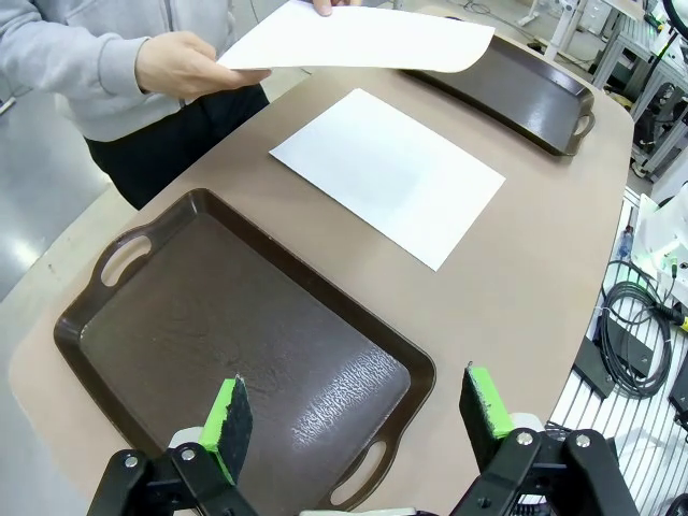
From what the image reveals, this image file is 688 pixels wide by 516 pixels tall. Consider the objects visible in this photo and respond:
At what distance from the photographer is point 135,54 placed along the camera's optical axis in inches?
13.99

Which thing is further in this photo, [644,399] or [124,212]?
[124,212]

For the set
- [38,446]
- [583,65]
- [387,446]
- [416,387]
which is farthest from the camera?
[583,65]

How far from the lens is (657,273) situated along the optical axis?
25.62 inches

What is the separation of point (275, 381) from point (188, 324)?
12.4cm

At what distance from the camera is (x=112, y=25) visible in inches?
16.11

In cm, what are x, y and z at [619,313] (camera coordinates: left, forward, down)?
(-54.2, 61.6, 10.1)

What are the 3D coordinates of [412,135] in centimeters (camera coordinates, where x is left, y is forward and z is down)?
(-11.2, 58.8, -19.9)

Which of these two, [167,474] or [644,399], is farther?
[644,399]

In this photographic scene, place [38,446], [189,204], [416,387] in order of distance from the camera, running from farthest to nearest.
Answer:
[38,446] > [189,204] > [416,387]

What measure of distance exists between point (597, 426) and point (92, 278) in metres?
0.803

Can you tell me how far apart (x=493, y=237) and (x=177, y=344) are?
0.432 meters

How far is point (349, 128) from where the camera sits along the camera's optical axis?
23.10 inches

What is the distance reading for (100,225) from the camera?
1526mm

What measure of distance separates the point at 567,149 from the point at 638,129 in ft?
6.243

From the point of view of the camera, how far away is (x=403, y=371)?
1.372 ft

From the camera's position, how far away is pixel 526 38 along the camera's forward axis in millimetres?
2415

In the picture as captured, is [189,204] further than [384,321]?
Yes

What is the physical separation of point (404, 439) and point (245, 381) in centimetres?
18.4

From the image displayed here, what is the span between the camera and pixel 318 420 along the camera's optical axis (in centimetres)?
38.9

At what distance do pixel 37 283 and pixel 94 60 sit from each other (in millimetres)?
1540

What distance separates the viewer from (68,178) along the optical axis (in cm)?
165.0

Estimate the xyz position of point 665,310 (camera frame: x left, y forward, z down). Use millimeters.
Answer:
(-681, 605, 102)
